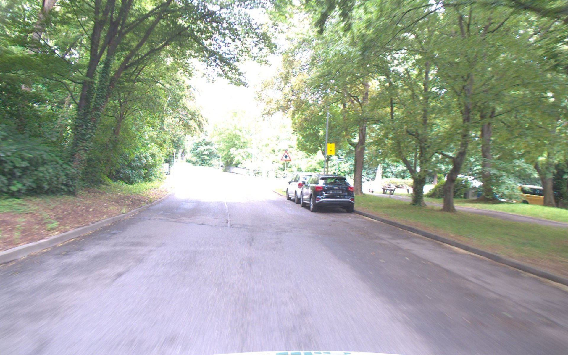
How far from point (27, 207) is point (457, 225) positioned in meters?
11.7

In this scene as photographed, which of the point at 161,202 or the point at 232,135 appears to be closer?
the point at 161,202

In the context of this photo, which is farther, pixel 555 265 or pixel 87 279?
pixel 555 265

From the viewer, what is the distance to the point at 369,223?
51.2ft

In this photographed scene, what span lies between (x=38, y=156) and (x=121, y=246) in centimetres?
421

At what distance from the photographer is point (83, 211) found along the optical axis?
1430 centimetres

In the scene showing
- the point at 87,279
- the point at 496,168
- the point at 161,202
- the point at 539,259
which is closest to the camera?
the point at 87,279

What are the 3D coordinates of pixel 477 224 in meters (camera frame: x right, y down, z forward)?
(6.07, 1.51, 15.32)

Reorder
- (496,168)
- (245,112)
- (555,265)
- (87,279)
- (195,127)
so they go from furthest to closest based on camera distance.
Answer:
(245,112), (195,127), (496,168), (555,265), (87,279)

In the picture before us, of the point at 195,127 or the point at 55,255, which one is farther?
the point at 195,127

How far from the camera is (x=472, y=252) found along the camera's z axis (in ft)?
32.1

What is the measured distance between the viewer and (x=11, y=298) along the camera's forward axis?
583 cm

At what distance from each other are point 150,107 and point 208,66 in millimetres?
5937

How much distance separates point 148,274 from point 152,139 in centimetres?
2573

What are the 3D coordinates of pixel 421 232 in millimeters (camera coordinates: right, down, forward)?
(3578, 1475, 12863)

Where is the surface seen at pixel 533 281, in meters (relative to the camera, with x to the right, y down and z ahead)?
(3.63, 1.51, 7.09)

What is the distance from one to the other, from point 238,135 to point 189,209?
54466 mm

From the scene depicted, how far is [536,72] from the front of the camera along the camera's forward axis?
13.9 m

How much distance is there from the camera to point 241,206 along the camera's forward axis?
72.2 ft

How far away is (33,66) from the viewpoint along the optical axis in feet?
50.9

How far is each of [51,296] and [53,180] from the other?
9.47m

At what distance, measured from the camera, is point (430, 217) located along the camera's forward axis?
16.7m

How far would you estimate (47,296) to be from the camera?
5.86m
